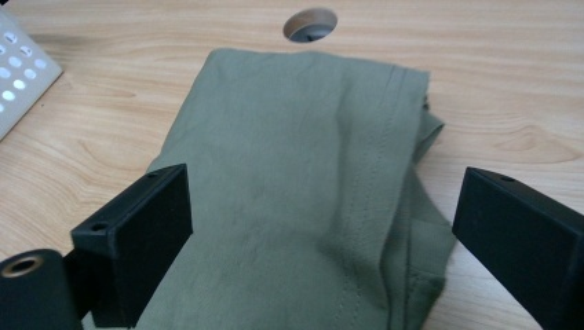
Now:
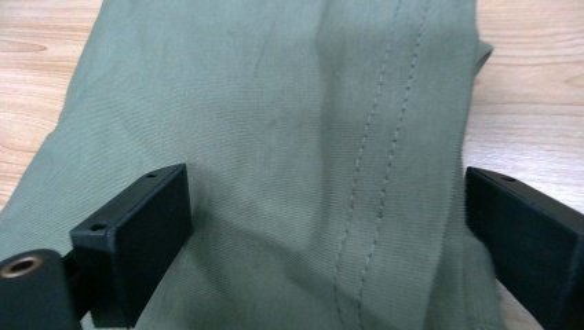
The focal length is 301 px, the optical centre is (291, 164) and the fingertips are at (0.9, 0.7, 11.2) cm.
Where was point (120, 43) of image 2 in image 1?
[211, 104]
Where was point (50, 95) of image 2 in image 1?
[139, 130]
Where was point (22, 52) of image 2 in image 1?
[116, 97]
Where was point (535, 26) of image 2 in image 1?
[479, 108]
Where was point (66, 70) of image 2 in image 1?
[152, 113]
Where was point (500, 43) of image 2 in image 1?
[456, 117]
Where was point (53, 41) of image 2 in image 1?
[140, 90]
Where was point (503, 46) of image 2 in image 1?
[458, 119]
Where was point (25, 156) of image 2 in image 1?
[121, 172]
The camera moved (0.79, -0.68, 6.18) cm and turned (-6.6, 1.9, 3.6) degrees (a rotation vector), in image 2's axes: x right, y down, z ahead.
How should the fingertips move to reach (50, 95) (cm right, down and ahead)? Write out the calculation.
Same point in image 1: (139, 130)
Lens distortion: small
With the camera's turn undone = (139, 130) rotated by (6.6, -1.9, -3.6) degrees = (120, 104)
Shift in x = 120 - 50 = 70 px
Pixels from centre = 120 - 291 = -171 px
Depth = (focal length * move right - pixels from centre * move ahead) / shift = (301 * 0.79 - (-171) * 6.18) / 70 = (237.79 - (-1056.78)) / 70 = 1294.57 / 70 = 18.5 cm
Right of the camera: about -15.0 cm
Down from the camera: about -4.3 cm
From the fingertips = (right, down, depth) - fingertips = (-15.0, -4.3, 18.5) - (0.9, 0.7, 11.2) = (-15.9, -5.0, 7.3) cm
If I closed now, would that point be between the fingertips? no
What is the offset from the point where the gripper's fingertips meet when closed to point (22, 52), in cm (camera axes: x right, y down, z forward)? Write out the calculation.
Same point in image 1: (116, 97)
Lens distortion: small
With the camera's turn undone = (116, 97) rotated by (6.6, -1.9, -3.6) degrees = (91, 70)
Shift in x = 91 - 22 = 69 px
Pixels from centre = 91 - 291 = -200 px
Depth = (focal length * move right - pixels from centre * move ahead) / shift = (301 * 0.79 - (-200) * 6.18) / 69 = (237.79 - (-1236)) / 69 = 1473.79 / 69 = 21.4 cm
Right of the camera: about -19.3 cm
Down from the camera: about -8.1 cm
From the fingertips = (right, down, depth) - fingertips = (-19.3, -8.1, 21.4) - (0.9, 0.7, 11.2) = (-20.2, -8.8, 10.2) cm
If I closed now, would that point be between the fingertips? no
